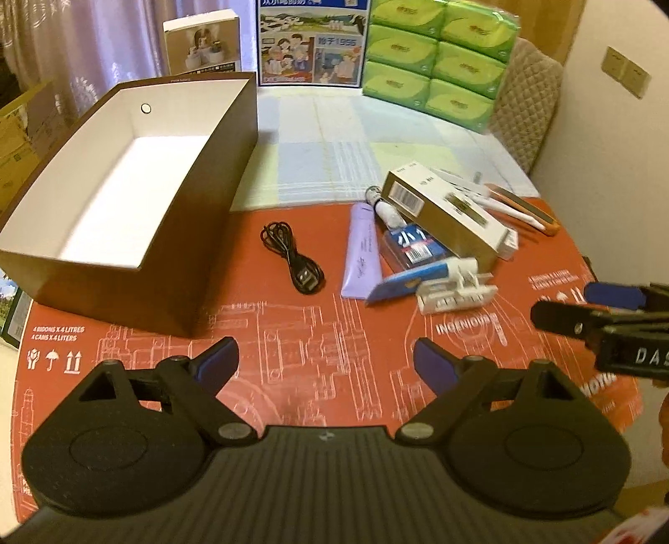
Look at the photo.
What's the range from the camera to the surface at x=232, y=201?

approx. 0.381 m

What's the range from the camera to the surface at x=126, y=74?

approx. 1.104 m

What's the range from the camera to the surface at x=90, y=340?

approx. 0.255 m

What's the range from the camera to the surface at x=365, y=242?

approx. 0.331 m

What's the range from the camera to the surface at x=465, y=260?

approx. 0.290 m

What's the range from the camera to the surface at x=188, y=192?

approx. 0.237 m

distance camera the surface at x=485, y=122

approx. 0.510 m

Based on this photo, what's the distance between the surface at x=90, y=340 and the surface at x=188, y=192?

approx. 0.197 m

